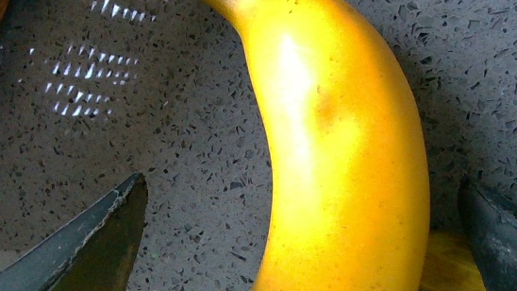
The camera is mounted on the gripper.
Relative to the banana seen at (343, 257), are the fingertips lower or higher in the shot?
In the shot, the fingertips appear higher than the banana seen at (343, 257).
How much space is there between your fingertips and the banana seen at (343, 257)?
It measures 0.026 m.
